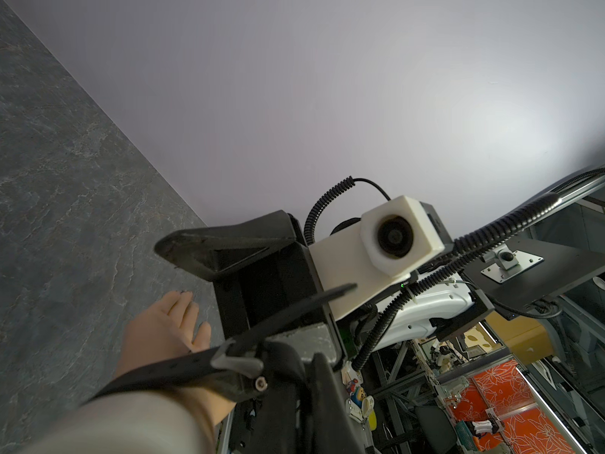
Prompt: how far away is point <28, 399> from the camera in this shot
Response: 0.220 m

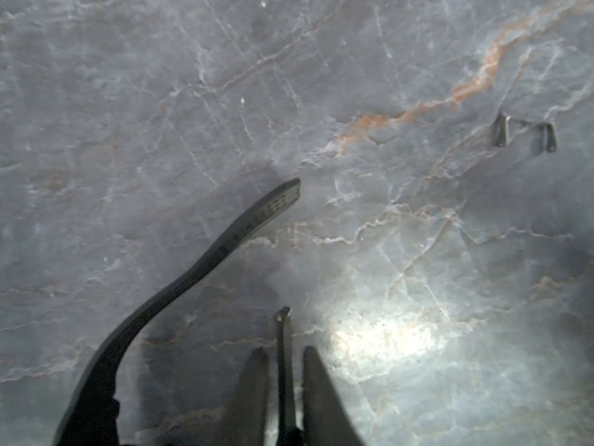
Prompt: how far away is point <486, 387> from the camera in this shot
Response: 0.124 m

